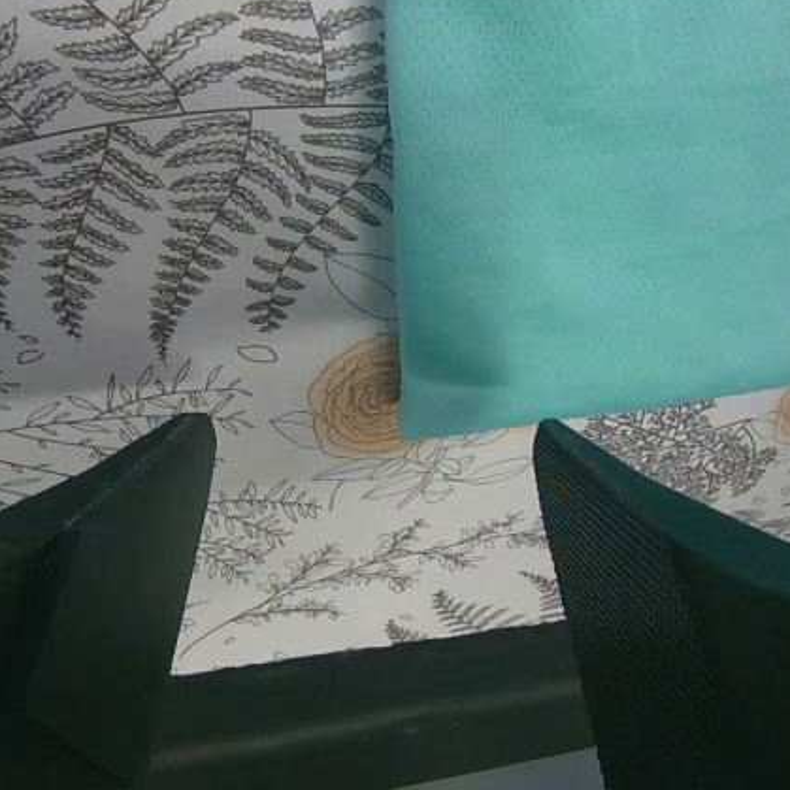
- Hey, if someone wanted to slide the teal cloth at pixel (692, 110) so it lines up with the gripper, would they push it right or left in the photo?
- Left
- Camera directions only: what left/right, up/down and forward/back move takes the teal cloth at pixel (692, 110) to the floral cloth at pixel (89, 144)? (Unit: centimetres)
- 10.6 centimeters left; 0.8 centimeters down; 0.6 centimeters back
